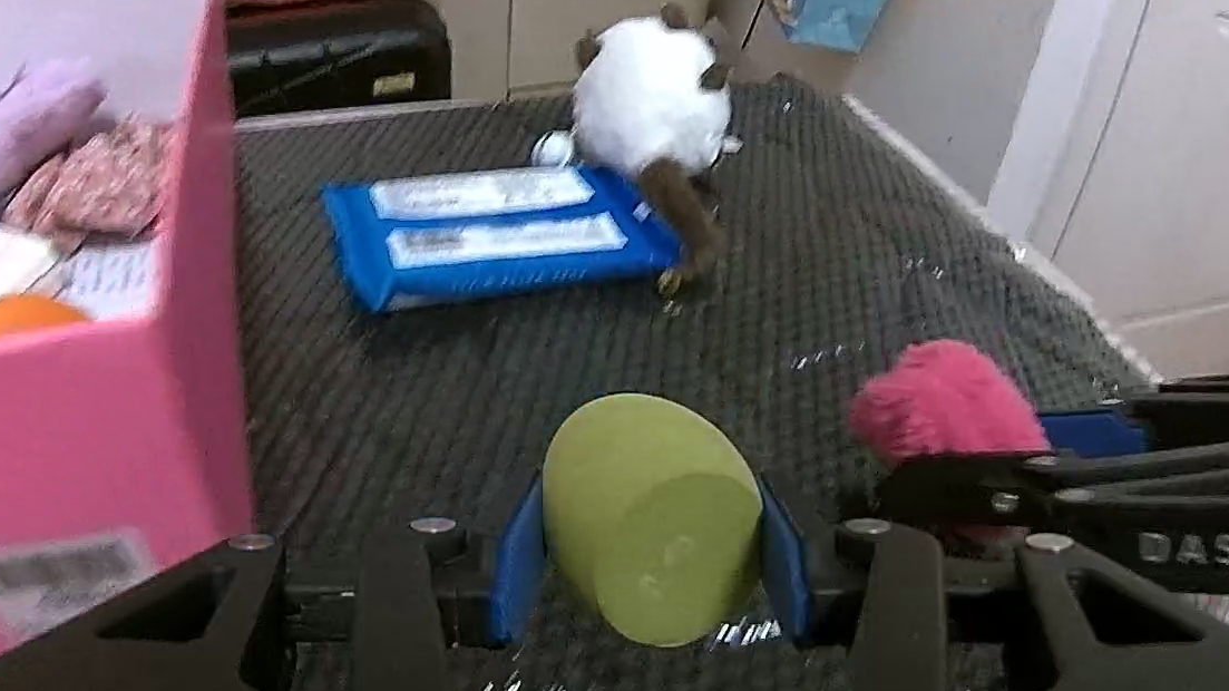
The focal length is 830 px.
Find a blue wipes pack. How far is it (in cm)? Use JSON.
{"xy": [499, 249], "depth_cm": 30.9}
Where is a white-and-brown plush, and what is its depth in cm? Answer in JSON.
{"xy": [655, 120], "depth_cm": 35.9}
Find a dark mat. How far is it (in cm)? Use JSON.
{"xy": [432, 388], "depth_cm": 27.1}
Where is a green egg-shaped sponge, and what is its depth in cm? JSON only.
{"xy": [650, 516], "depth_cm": 12.4}
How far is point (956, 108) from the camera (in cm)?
86.3
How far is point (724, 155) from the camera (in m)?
0.43
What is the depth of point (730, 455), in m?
0.13
